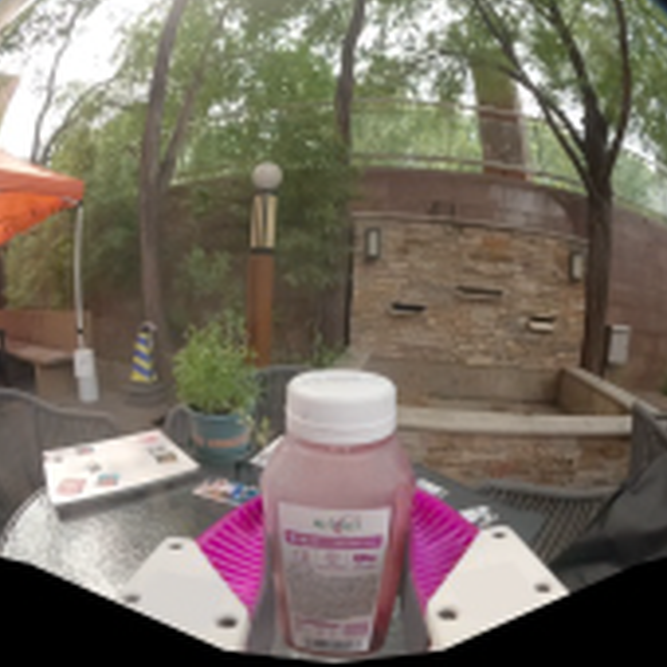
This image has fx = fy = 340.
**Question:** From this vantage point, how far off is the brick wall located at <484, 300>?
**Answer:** Around 311.7 centimeters.

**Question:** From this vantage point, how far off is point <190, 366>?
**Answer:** Around 65.2 centimeters.

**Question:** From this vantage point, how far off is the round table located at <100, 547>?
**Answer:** Around 33.4 centimeters.

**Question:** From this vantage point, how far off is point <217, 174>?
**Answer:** Around 298.8 centimeters.

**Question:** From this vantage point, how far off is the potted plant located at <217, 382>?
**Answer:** Around 64.3 centimeters.

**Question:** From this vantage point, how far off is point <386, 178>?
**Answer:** Around 328.9 centimeters.

